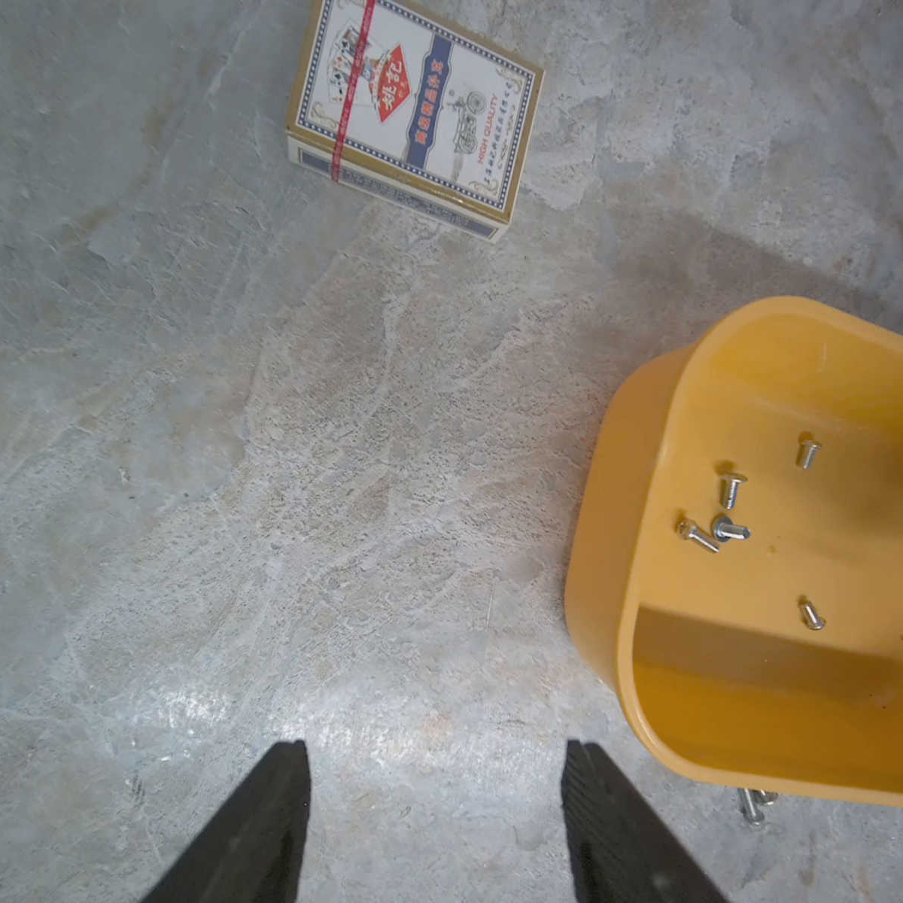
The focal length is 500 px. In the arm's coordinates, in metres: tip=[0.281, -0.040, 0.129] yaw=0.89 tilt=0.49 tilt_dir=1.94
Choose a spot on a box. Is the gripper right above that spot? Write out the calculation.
Box: at (442, 110)
Where the gripper would land: (367, 590)
Offset right in the picture: about 0.027 m
Offset up in the picture: about 0.172 m
Picture right, in the arm's axes = (cos(yaw), sin(yaw)) = (cos(0.89), sin(0.89)) = (0.629, 0.777)
Picture up, in the arm's axes = (-sin(yaw), cos(yaw)) = (-0.777, 0.629)
Move = offset right * picture right + offset up * picture up = 0.027 * (0.629, 0.777) + 0.172 * (-0.777, 0.629) = (-0.117, 0.129) m
Goal = tip + move = (0.281, -0.040) + (-0.117, 0.129) = (0.164, 0.089) m
Length of the move = sqrt((-0.117)^2 + 0.129^2) = 0.174 m
Lined up (within 0.02 m)? 0.174 >= 0.02, so no
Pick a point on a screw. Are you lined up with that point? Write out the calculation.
Screw: at (733, 481)
Where the gripper would land: (367, 590)
Offset right in the picture: about 0.173 m
Offset up in the picture: about 0.039 m
Picture right, in the arm's axes = (cos(yaw), sin(yaw)) = (cos(0.89), sin(0.89)) = (0.629, 0.777)
Picture up, in the arm's axes = (-sin(yaw), cos(yaw)) = (-0.777, 0.629)
Move = offset right * picture right + offset up * picture up = 0.173 * (0.629, 0.777) + 0.039 * (-0.777, 0.629) = (0.079, 0.159) m
Goal = tip + move = (0.281, -0.040) + (0.079, 0.159) = (0.360, 0.119) m
Length of the move = sqrt(0.079^2 + 0.159^2) = 0.178 m
Lined up (within 0.02 m)? 0.178 >= 0.02, so no
